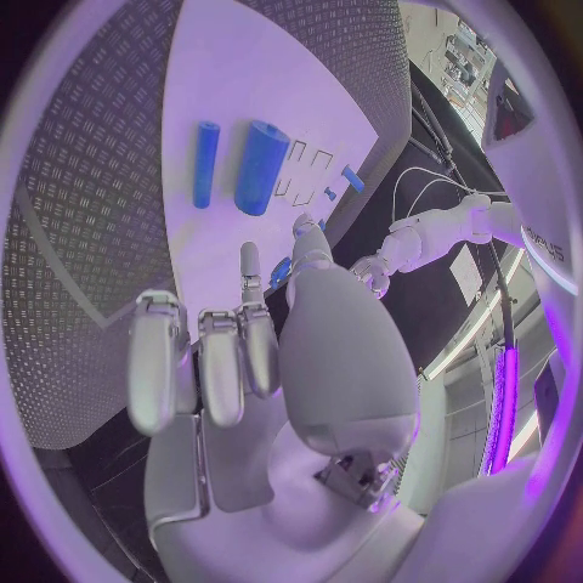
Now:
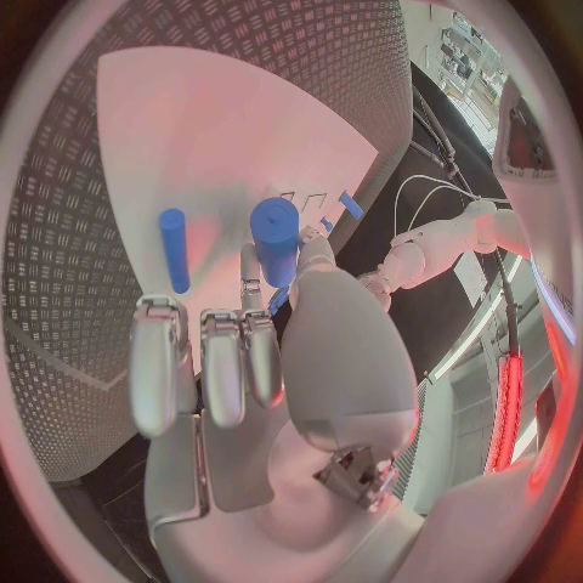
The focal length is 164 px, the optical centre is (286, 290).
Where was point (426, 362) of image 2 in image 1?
[422, 358]
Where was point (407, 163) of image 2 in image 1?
[406, 157]
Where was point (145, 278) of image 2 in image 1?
[167, 187]
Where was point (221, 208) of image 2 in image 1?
[245, 139]
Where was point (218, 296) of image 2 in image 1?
[227, 241]
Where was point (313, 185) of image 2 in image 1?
[320, 148]
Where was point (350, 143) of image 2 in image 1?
[353, 118]
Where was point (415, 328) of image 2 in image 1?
[412, 323]
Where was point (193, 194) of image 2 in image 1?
[226, 117]
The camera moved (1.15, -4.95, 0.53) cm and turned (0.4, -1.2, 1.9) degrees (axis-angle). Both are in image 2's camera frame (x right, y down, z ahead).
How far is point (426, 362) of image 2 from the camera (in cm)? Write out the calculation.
Match in image 1: (422, 358)
Lens distortion: too large to triangulate
Depth by eye ≈ 86.8 cm
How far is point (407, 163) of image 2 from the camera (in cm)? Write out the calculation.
Match in image 1: (406, 157)
Lens distortion: too large to triangulate
Depth by eye ≈ 50.8 cm
